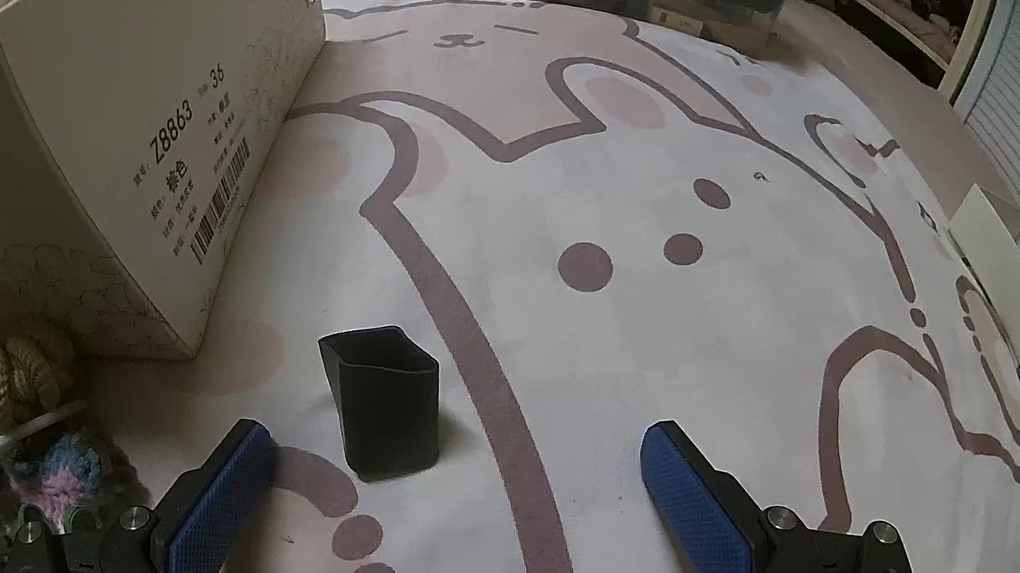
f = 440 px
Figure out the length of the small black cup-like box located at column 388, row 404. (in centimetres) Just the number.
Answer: 3.8
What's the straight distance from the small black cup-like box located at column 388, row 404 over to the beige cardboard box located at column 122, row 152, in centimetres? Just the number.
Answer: 9.2
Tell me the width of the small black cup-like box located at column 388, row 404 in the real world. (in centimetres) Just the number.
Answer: 2.4
